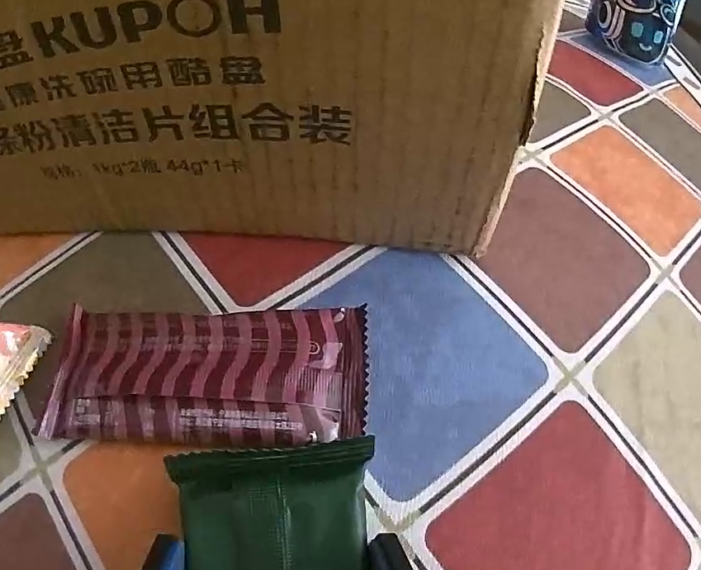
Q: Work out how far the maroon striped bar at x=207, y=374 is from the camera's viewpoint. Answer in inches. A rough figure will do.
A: 5 in
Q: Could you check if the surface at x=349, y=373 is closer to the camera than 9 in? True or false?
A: true
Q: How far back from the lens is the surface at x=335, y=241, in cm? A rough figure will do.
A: 18 cm
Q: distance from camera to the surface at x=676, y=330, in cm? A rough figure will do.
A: 16 cm
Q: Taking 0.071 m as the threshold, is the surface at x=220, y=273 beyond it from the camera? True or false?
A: true
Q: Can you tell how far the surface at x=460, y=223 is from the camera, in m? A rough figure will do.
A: 0.16 m
